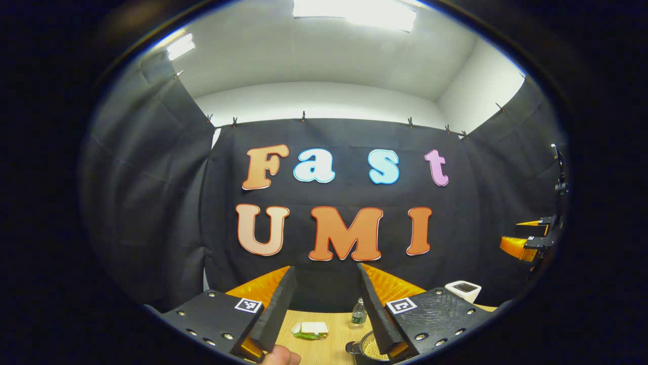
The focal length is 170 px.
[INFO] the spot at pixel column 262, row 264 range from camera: 0.52 m
